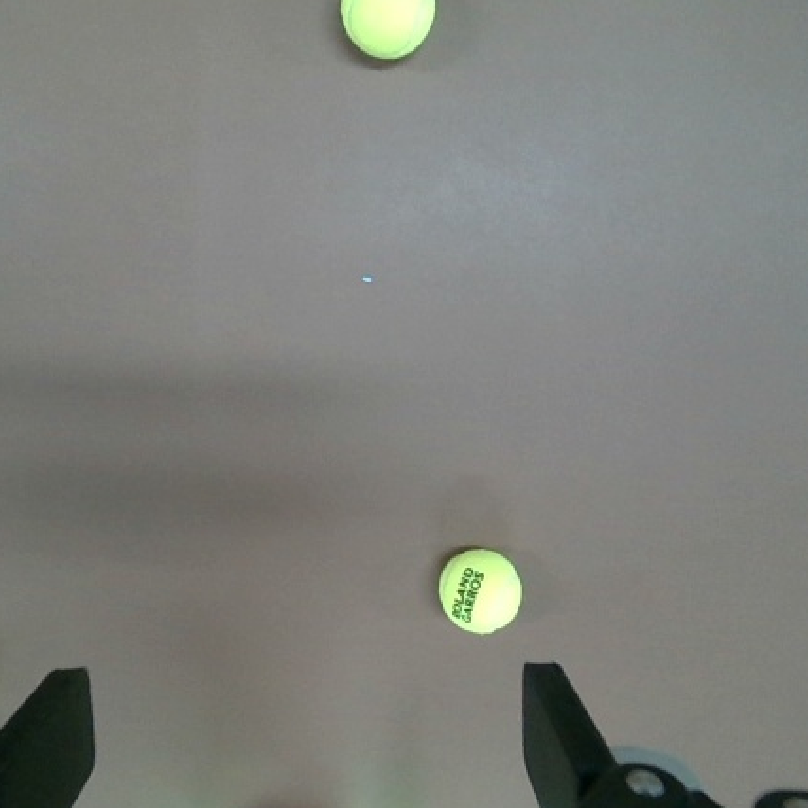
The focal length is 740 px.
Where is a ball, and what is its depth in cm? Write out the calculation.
Pixel: (386, 0)
Edge pixels: (341, 6), (434, 6)
Apparent span = 434 - 341 = 93 px
Physical span: about 6.6 cm
Depth = focal length * physical span / apparent span = 740 * 6.6 / 93 = 52.5 cm
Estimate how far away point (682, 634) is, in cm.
65.4
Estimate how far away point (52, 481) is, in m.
0.633
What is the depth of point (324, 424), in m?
0.621
